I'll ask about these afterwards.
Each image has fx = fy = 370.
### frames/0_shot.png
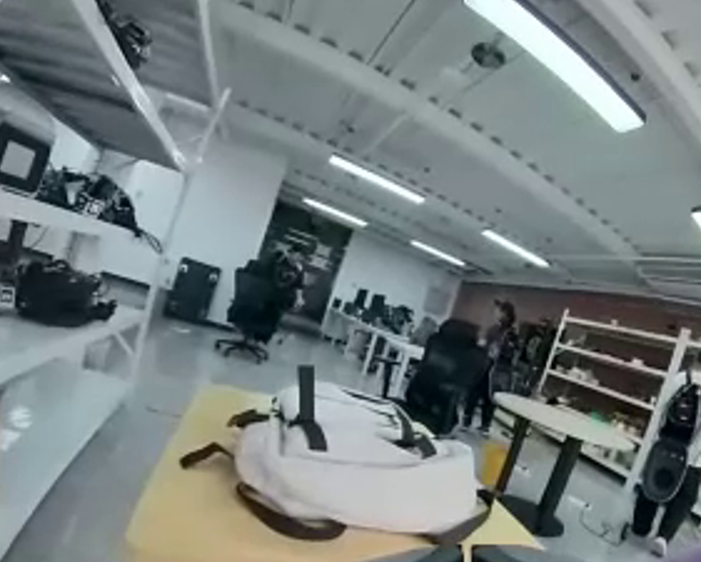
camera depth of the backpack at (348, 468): 0.5 meters
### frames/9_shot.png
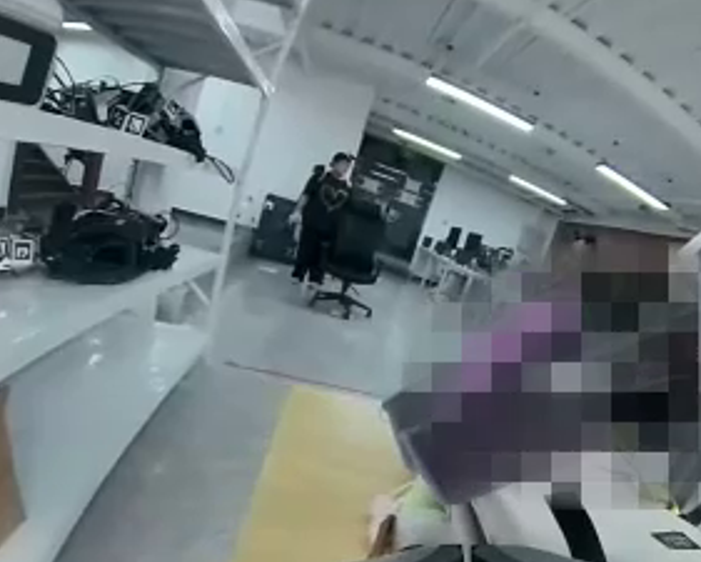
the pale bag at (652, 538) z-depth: 0.2 meters
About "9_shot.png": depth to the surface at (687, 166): 3.1 meters
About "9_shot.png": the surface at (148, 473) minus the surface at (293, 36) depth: -0.6 meters
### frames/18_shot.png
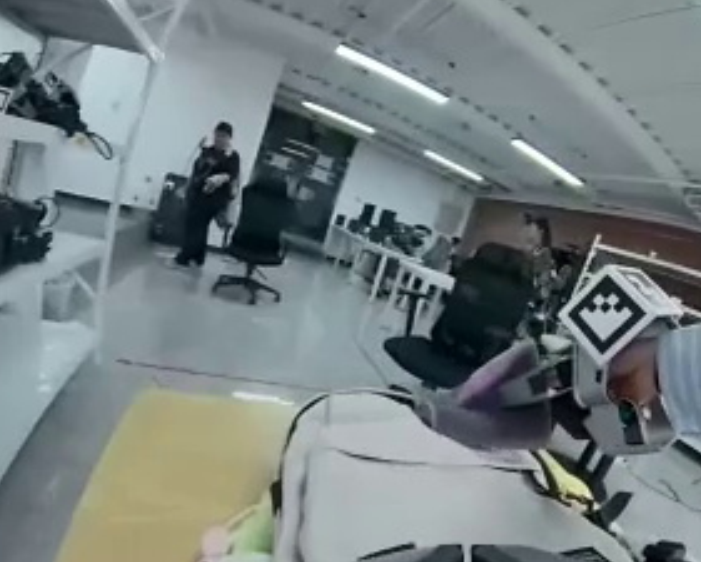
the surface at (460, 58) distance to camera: 3.6 meters
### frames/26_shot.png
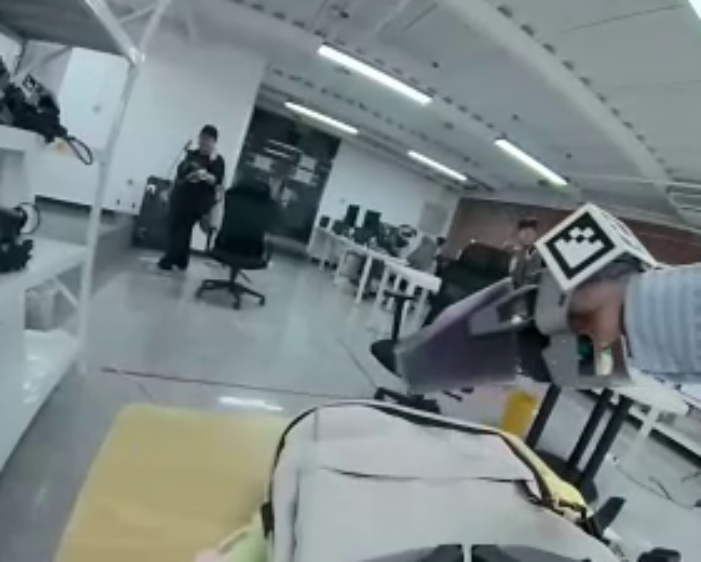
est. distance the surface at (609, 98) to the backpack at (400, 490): 3.8 meters
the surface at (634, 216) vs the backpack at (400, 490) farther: the surface at (634, 216)
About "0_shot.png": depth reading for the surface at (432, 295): 5.9 meters
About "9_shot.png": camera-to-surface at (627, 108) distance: 2.9 meters
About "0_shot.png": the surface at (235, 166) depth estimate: 5.9 meters
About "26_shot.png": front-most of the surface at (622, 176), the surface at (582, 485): the surface at (582, 485)
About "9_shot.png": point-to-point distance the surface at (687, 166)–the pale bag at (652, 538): 4.7 meters
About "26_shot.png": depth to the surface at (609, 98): 2.8 meters
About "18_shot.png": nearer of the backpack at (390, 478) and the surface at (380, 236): the backpack at (390, 478)
